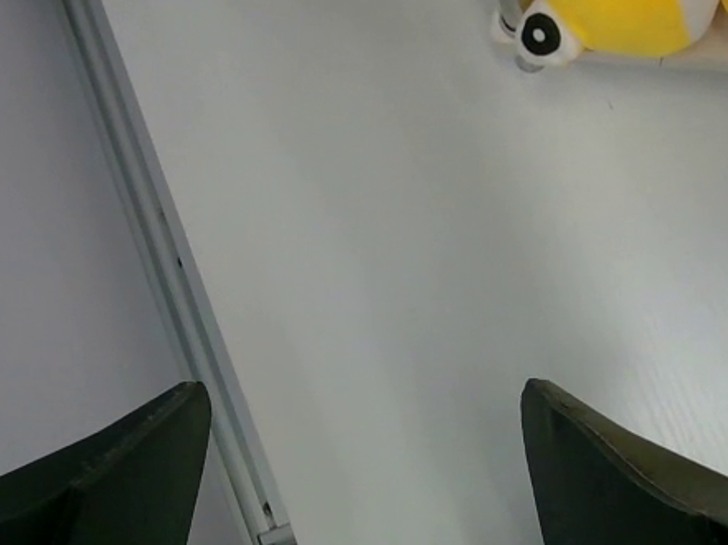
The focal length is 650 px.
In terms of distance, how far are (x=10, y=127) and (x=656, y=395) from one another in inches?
21.53

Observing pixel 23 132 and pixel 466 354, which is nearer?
pixel 466 354

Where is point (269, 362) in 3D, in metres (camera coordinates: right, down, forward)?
(-0.078, 0.074, 0.528)

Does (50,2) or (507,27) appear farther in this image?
(50,2)

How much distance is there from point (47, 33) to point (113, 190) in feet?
0.587

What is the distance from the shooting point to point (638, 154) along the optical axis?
45.0 cm

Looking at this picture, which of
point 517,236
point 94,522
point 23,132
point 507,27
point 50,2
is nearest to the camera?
point 94,522

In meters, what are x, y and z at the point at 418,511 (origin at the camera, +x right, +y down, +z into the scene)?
(0.041, 0.179, 0.473)

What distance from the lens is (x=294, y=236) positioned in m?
0.533

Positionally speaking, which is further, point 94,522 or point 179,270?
point 179,270

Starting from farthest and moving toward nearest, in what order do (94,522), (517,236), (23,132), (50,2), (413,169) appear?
(50,2), (23,132), (413,169), (517,236), (94,522)

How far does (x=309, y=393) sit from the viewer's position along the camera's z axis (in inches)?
20.19

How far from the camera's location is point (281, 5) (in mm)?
560

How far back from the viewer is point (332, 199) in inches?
20.66

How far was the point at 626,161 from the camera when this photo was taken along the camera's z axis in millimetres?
452

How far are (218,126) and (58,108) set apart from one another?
17.1cm

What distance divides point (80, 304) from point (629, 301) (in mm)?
422

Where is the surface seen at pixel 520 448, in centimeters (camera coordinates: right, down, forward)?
(11.2, 12.6, 45.3)

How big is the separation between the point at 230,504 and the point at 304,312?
0.606ft

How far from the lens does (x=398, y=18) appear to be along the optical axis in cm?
52.2

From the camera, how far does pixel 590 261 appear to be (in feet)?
1.483

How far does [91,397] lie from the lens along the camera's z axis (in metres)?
0.489

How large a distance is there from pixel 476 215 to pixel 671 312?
0.492 feet
